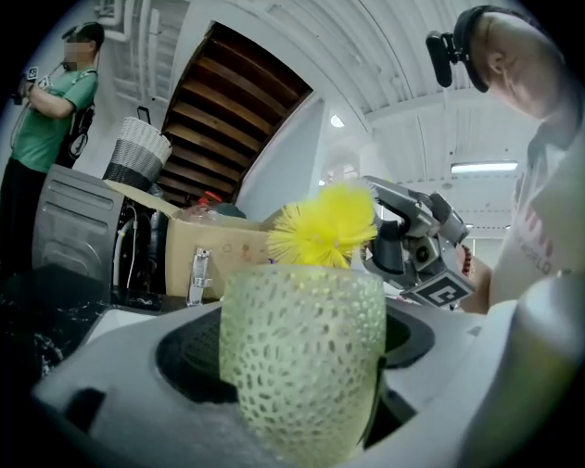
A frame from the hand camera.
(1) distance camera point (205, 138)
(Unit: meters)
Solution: Seen from the camera, point (205, 138) lies at a depth of 1.410 meters.
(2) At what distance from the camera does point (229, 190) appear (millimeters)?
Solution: Looking through the camera, point (229, 190) is about 2133 millimeters away.
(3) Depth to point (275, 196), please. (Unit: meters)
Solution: Seen from the camera, point (275, 196) lies at a depth of 1.383 meters.
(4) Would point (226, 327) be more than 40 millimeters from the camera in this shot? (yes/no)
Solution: Yes.
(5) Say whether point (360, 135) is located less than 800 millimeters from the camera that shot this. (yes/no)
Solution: No.
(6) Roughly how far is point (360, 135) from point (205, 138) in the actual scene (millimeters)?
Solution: The distance separating point (360, 135) and point (205, 138) is roughly 2008 millimeters.
